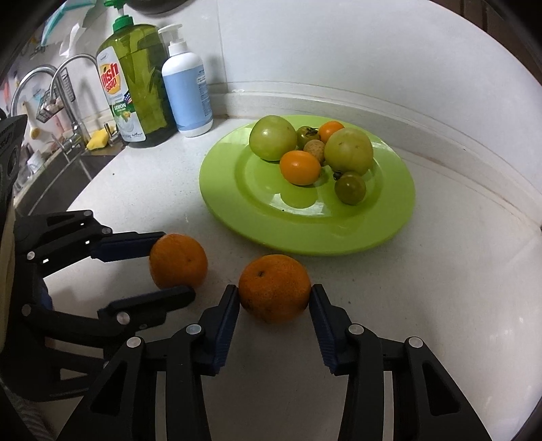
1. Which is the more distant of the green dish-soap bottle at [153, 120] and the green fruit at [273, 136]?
It's the green dish-soap bottle.
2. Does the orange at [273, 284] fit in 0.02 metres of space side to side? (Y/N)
N
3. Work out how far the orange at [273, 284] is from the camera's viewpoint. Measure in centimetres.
Roughly 10.5 centimetres from the viewpoint.
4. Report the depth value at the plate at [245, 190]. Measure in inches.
About 7.6 inches from the camera.
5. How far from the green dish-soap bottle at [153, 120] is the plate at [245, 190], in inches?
Roughly 8.6 inches in a straight line.
